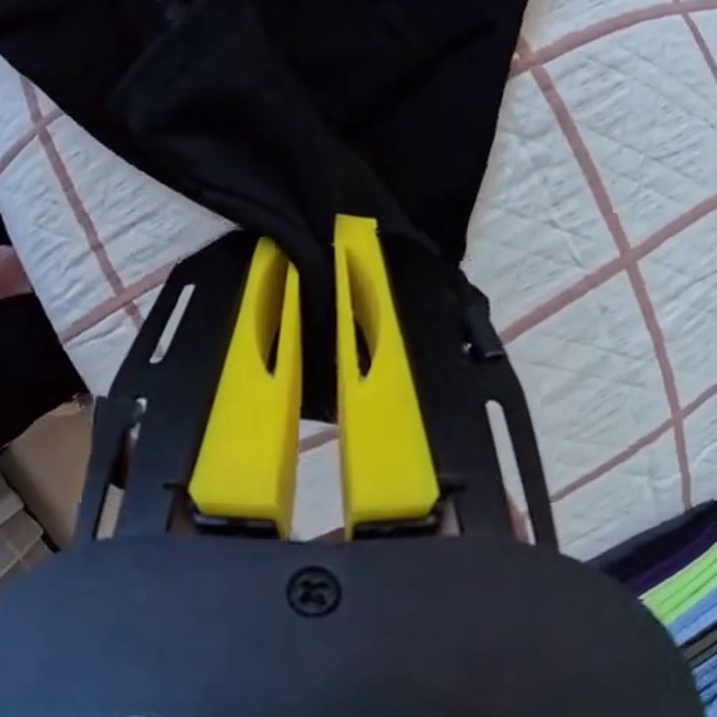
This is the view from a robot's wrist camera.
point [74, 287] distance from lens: 302 millimetres.
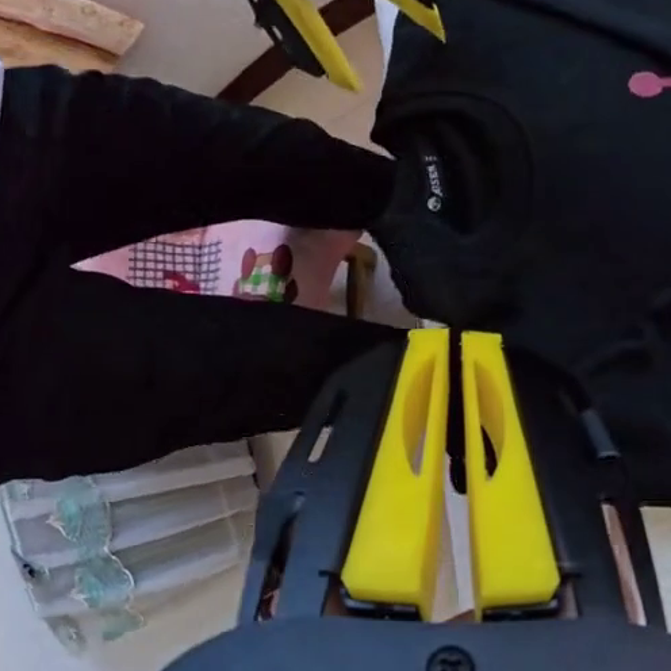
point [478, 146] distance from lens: 259 millimetres.
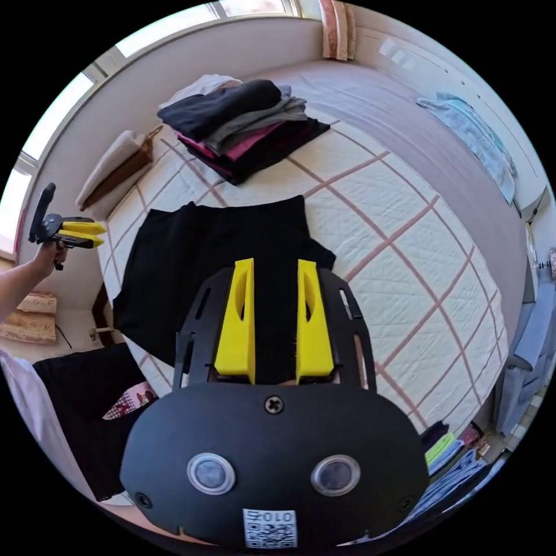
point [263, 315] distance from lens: 258 millimetres.
